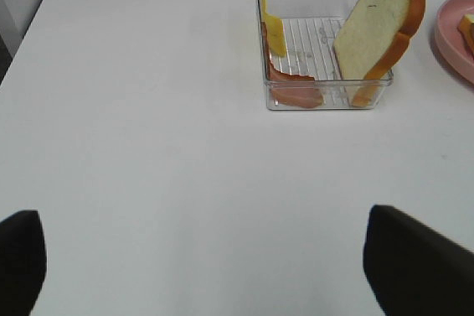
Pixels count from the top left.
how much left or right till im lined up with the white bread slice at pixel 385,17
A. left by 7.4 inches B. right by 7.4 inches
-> B. right by 7.4 inches
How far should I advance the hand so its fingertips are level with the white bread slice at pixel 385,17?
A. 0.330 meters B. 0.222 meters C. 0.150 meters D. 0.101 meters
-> A. 0.330 meters
